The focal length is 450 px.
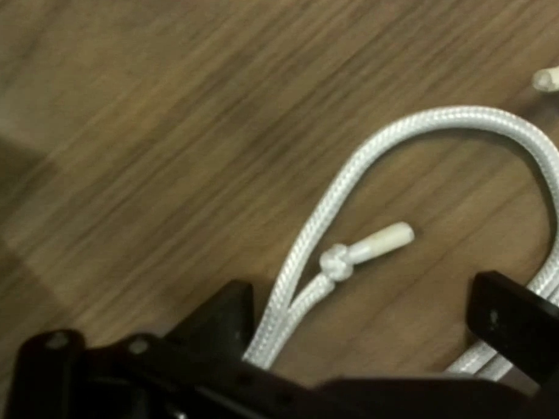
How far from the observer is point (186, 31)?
128 millimetres

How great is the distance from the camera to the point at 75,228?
0.439 feet

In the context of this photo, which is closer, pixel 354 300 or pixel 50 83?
pixel 50 83

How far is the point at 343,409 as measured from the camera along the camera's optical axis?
0.08 meters

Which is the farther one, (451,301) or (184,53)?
(451,301)

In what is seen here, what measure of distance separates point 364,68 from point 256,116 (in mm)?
36

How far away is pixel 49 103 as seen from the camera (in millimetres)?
127

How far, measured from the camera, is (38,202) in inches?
5.16

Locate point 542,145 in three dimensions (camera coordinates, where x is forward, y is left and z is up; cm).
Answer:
(14.6, -8.5, 2.1)

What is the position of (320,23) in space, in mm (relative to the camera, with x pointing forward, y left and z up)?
(133, -12, 55)

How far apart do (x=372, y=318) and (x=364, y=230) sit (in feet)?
0.10

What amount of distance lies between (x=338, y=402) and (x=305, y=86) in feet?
0.30

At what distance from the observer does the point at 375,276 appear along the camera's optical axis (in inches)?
5.86

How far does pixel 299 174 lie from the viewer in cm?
13.9

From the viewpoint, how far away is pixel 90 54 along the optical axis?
0.413 ft

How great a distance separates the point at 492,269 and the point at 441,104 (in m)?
0.06

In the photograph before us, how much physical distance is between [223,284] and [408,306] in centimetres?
6.3

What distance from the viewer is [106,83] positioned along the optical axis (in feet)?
0.42

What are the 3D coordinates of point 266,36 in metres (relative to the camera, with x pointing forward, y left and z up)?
(0.131, 0.004, 0.051)

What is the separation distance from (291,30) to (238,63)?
1.8 cm
